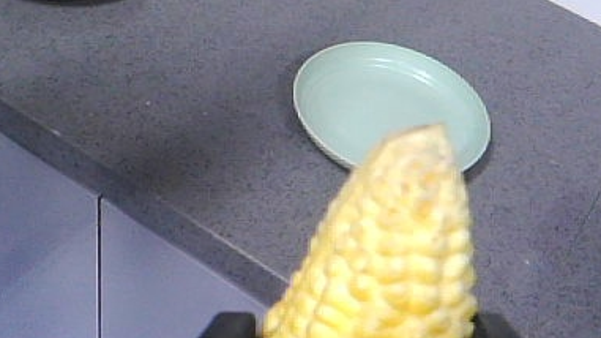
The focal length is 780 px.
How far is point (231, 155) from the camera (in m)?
0.70
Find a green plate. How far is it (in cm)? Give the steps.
Pixel: (357, 90)
Edge pixels: (293, 102), (484, 107)
Span in pixels = √((484 - 293)² + (107 - 102)²) = 191 px
Real span ≈ 19.6 cm
Depth = focal length × real span / span in pixels = 780 × 19.6 / 191 = 80.0 cm
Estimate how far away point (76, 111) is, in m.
0.69
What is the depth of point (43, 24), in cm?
75.9
